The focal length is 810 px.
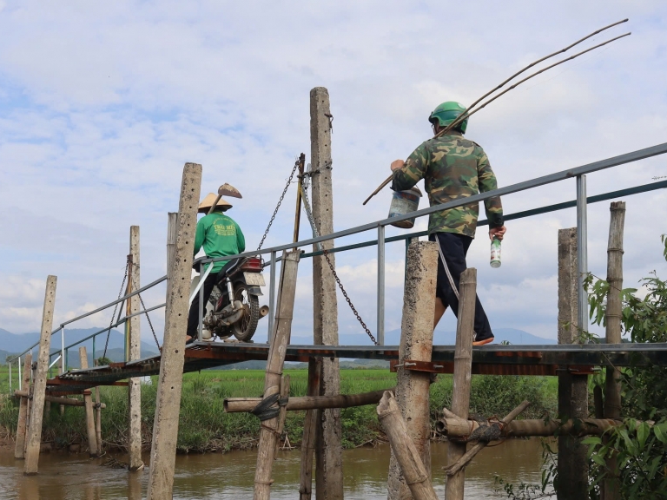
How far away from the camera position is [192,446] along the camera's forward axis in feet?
54.8

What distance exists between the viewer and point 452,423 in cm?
468

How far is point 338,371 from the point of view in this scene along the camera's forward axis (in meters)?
8.76

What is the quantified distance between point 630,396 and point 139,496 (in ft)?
28.2

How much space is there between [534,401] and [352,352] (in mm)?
12984

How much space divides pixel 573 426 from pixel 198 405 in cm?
1314

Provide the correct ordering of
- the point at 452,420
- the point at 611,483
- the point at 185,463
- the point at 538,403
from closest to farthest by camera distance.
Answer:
the point at 452,420 → the point at 611,483 → the point at 185,463 → the point at 538,403

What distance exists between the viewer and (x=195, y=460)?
632 inches

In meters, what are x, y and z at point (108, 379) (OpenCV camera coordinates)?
(-4.04, 2.32, 14.11)

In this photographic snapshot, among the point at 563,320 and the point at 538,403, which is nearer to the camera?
the point at 563,320

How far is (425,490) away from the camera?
4.68 m

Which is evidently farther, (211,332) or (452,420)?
(211,332)

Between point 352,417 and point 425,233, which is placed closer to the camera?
point 425,233

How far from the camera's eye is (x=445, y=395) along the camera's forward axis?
1940cm

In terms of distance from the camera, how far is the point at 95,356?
568 inches

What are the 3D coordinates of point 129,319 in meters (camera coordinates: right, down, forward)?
(-3.37, 1.14, 13.12)

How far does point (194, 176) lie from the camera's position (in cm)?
869

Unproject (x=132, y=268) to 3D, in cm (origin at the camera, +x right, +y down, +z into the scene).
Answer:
(-376, 35, 1486)

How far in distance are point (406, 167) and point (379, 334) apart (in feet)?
4.21

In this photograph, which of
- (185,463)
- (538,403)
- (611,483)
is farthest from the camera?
(538,403)

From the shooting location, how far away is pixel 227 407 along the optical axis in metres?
6.70

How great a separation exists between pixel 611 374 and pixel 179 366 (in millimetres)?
4324

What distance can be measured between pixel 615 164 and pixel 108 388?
17394 millimetres
